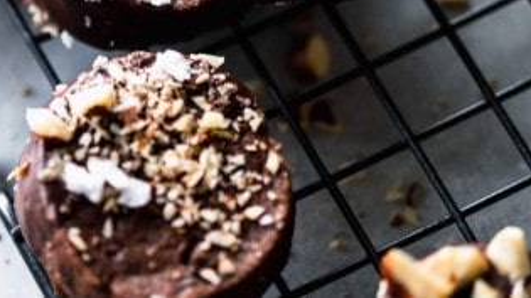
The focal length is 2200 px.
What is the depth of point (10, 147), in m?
0.43
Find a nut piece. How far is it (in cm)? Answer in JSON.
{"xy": [457, 263], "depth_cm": 37.0}
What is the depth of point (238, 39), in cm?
42.1
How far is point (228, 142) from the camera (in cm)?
38.4
